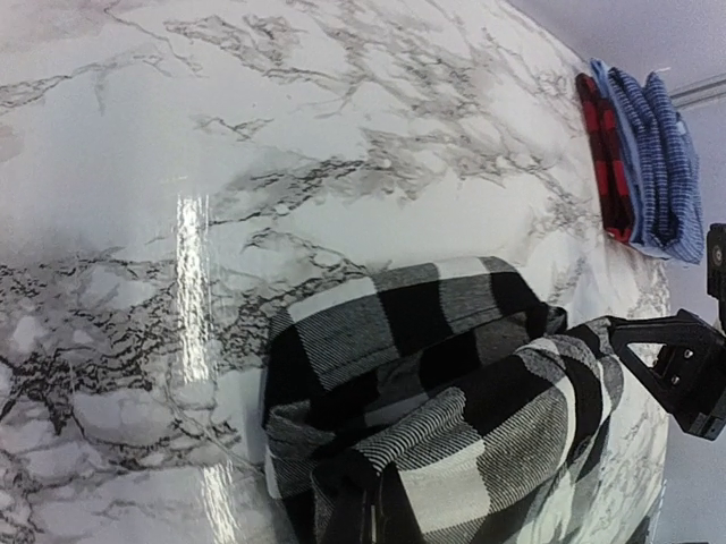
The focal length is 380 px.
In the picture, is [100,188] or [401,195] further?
[401,195]

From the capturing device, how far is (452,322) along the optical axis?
178 mm

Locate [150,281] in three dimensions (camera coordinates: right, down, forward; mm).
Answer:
(-84, 1, 130)

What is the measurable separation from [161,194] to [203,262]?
0.03 metres

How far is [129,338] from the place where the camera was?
0.405 ft

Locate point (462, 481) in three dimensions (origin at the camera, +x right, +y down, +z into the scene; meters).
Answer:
(0.028, 0.060, 0.102)

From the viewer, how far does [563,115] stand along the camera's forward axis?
13.03 inches

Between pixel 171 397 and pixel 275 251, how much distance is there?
7.4 centimetres

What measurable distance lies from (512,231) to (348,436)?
7.07 inches

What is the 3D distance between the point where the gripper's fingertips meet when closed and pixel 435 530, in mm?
29

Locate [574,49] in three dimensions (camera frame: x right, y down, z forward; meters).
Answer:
(0.271, -0.305, 0.394)

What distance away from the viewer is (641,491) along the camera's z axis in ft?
1.38

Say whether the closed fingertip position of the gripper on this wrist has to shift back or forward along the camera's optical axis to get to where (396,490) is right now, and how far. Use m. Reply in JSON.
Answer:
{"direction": "back", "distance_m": 0.018}

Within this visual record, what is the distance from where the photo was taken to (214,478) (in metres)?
0.13

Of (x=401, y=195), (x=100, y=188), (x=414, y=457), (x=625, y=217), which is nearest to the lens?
(x=414, y=457)

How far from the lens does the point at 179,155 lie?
0.456ft

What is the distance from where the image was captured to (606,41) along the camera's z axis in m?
0.38

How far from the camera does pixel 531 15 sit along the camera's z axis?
335 mm

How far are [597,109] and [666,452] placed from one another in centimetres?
62.0

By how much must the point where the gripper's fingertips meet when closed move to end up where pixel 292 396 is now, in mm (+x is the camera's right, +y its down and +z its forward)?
(-32, -7, 53)

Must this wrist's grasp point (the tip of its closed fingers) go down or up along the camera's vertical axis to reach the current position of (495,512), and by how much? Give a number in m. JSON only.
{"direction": "down", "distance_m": 0.024}

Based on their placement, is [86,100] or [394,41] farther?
[394,41]

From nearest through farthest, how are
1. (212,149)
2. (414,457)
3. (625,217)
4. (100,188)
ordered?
(414,457), (100,188), (212,149), (625,217)

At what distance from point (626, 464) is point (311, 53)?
53.8 centimetres

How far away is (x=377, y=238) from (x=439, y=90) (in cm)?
11.9

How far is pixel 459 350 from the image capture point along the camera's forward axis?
17.5 centimetres
